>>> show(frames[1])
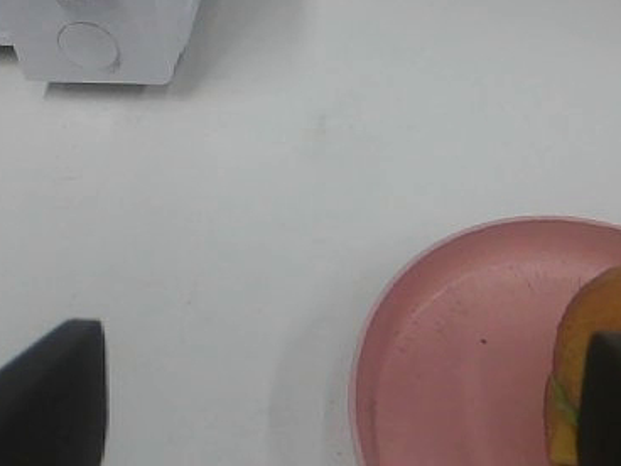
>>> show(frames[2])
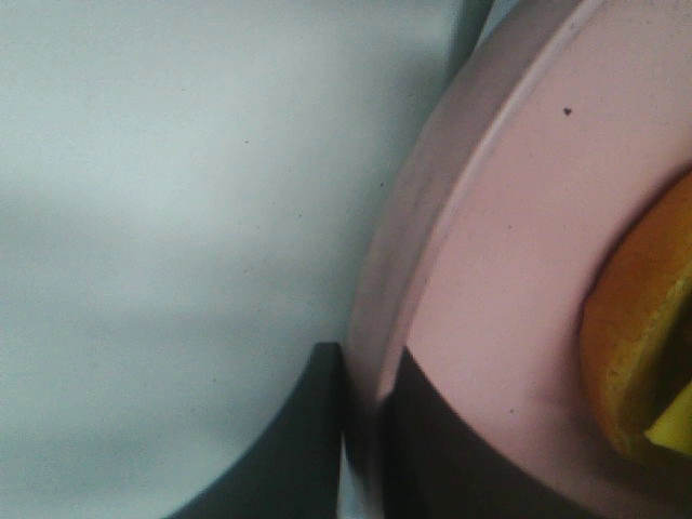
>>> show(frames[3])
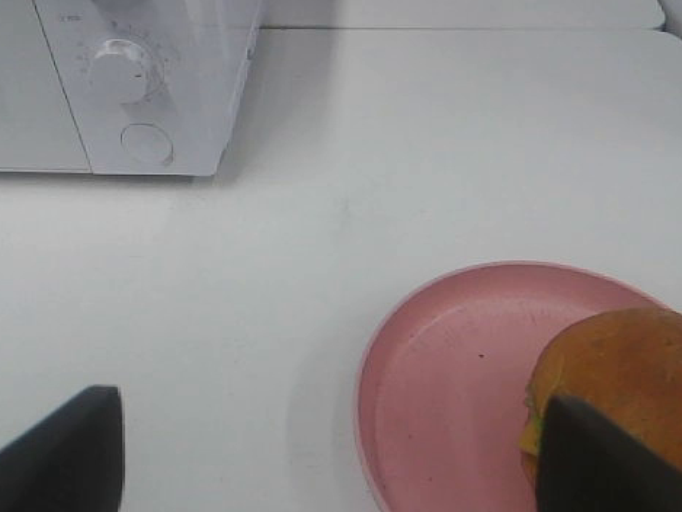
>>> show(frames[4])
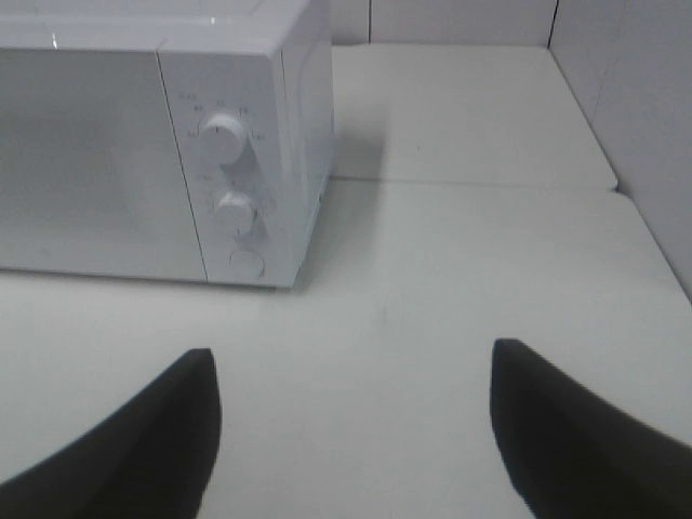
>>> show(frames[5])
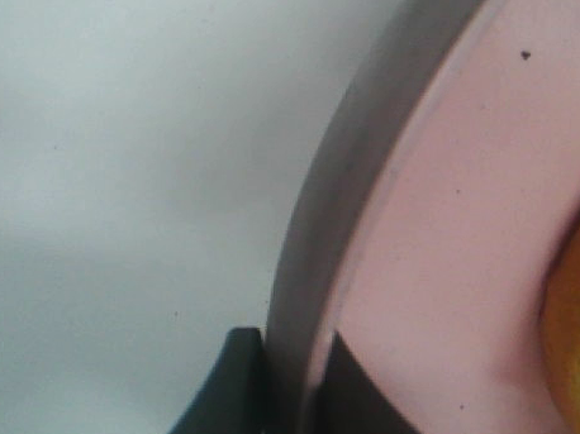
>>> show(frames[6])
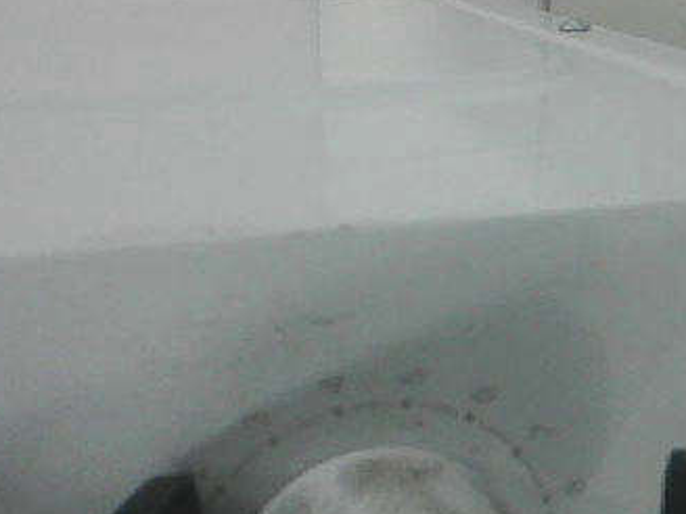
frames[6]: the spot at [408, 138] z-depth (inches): 5.9
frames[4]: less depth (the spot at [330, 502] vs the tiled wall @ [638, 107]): spot at [330, 502]
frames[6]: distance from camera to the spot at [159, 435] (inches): 4.7
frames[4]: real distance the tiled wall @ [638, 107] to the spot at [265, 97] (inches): 19.9
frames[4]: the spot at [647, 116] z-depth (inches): 26.2
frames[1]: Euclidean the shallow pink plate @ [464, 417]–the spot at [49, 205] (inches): 10.0
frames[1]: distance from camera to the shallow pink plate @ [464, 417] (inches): 14.5
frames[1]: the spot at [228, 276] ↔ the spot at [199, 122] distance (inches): 4.8
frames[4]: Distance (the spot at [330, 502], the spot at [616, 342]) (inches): 12.4
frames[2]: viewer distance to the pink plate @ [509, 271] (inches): 5.2
